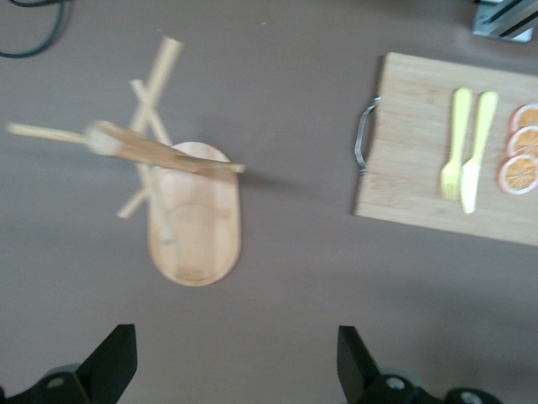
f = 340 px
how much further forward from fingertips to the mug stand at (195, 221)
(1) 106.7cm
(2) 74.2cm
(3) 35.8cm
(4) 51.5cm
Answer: (3)
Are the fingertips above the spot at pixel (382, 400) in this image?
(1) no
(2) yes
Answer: (2)
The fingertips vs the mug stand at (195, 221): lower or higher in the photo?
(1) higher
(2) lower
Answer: (2)
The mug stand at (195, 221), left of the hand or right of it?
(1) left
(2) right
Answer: (1)
